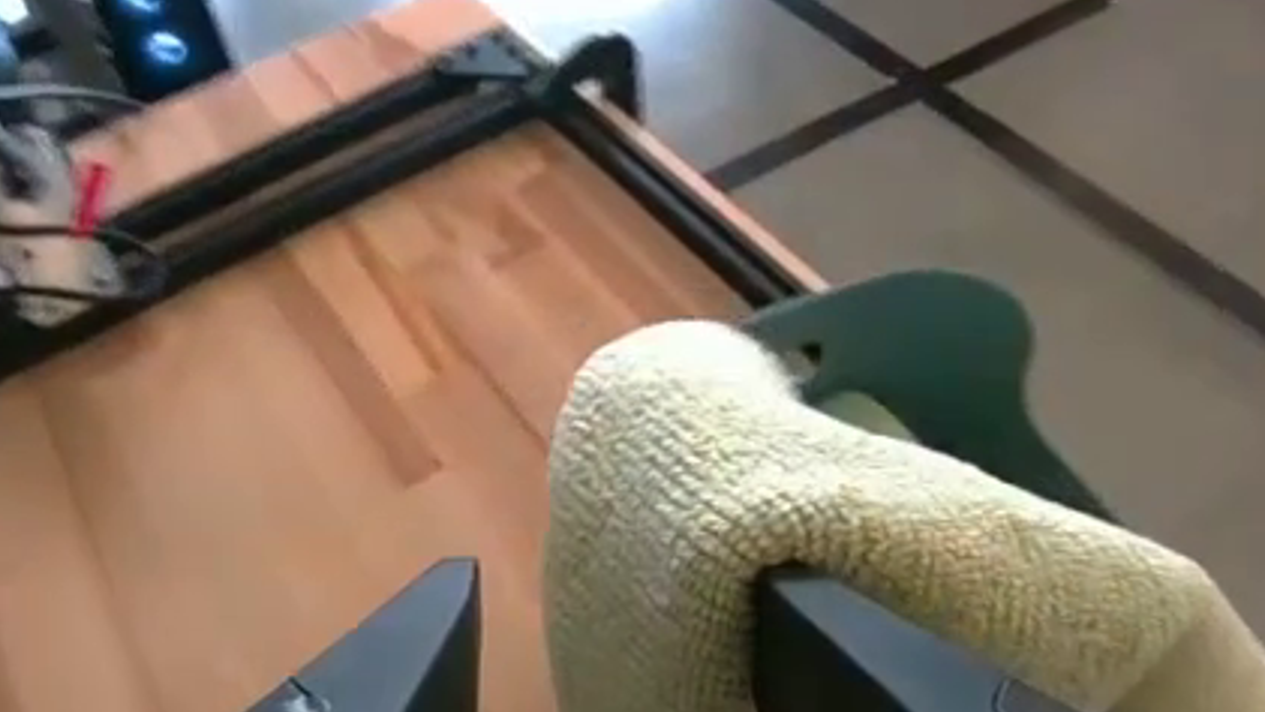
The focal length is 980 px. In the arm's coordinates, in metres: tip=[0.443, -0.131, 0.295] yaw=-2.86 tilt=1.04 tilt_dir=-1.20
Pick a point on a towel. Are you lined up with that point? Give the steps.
Towel: pixel (719, 482)
Going straight down, the gripper lands at: (643, 622)
Error right in the image ≈ 0.010 m
Error up in the image ≈ 0.011 m
Image right, in the arm's axes = (cos(yaw), sin(yaw)) = (cos(-2.86), sin(-2.86)) = (-0.961, -0.278)
Image up, in the arm's axes = (-sin(yaw), cos(yaw)) = (0.278, -0.961)
Move = error right × image right + error up × image up = 0.010 × (-0.961, -0.278) + 0.011 × (0.278, -0.961) = (-0.007, -0.013) m
New position = tip + move = (0.443, -0.131) + (-0.007, -0.013) = (0.436, -0.144) m
Distance to move = √((-0.007)² + (-0.013)²) = 0.015 m
Lined up (within 0.02 m)? 0.015 < 0.02, so yes
